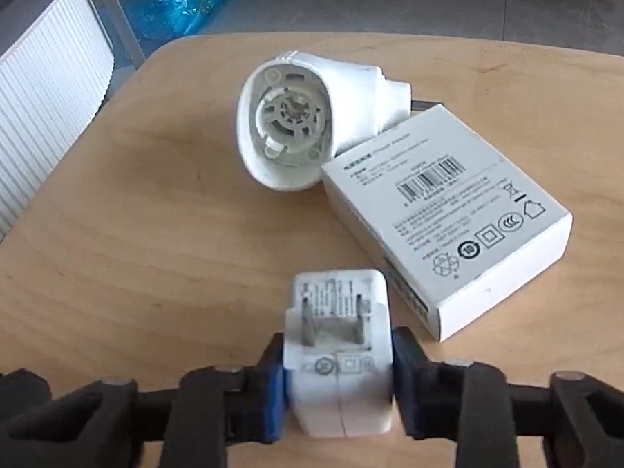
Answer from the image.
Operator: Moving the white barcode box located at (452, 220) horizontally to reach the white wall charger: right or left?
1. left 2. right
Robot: 1
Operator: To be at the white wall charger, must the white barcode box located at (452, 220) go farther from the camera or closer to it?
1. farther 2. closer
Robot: 2
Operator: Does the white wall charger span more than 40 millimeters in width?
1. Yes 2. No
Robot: 2
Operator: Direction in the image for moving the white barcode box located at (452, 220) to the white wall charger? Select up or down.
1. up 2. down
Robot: 2
